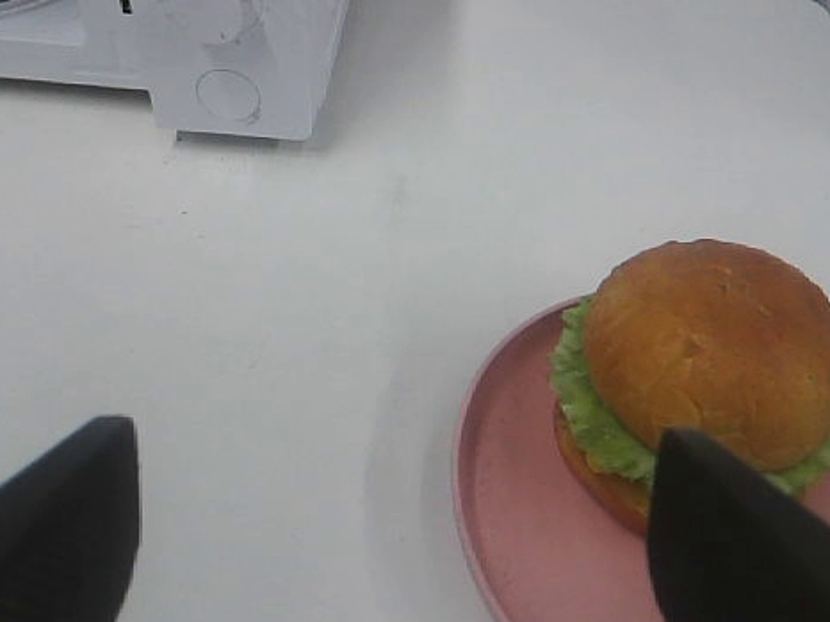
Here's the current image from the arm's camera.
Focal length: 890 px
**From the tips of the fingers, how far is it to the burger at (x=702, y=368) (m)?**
The fingertips are 0.216 m from the burger at (x=702, y=368).

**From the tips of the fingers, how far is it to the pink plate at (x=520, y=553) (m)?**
The fingertips are 0.257 m from the pink plate at (x=520, y=553).

